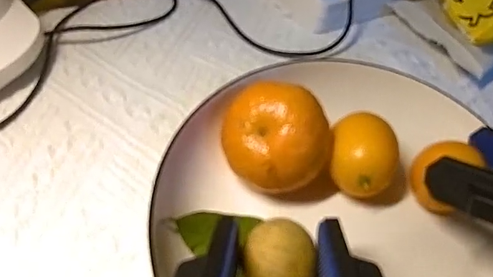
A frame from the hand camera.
[request] To push the orange at (276, 129) toward the leaf at (196, 227), which side of the orange at (276, 129) does my hand go on, right or left, from the camera's view?
[reply] right
[request] If the robot clears objects from left to right in the image, which does it pick first, the orange at (276, 129) or the leaf at (196, 227)?
[reply] the leaf
